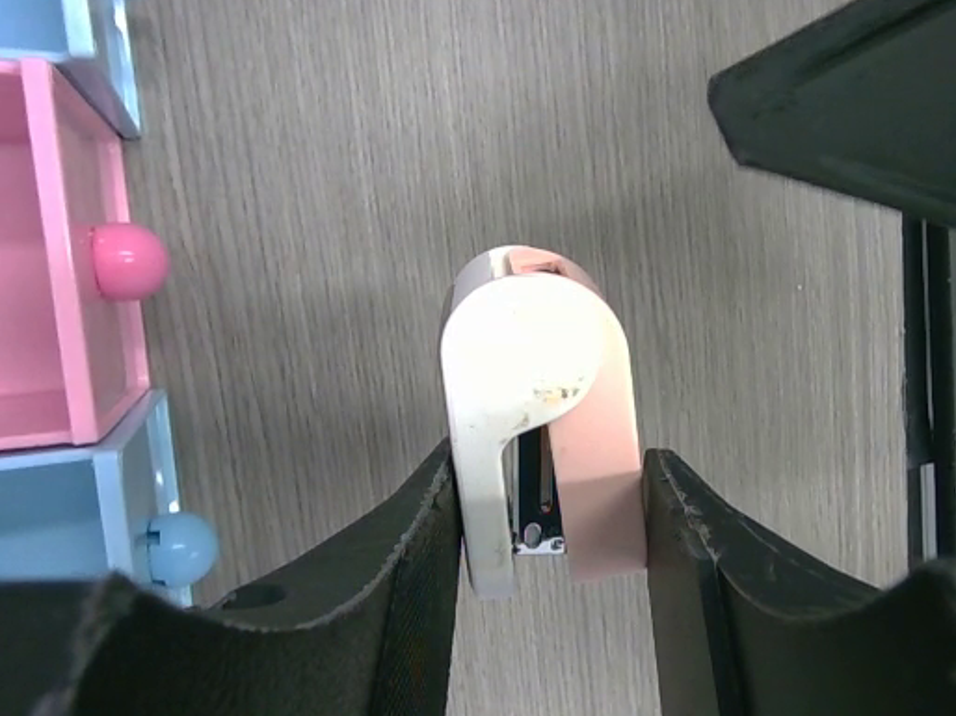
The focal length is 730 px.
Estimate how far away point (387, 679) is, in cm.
7.9
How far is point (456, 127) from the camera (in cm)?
24.2
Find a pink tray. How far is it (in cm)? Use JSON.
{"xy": [86, 339], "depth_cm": 14.4}
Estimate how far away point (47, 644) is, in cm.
3.3
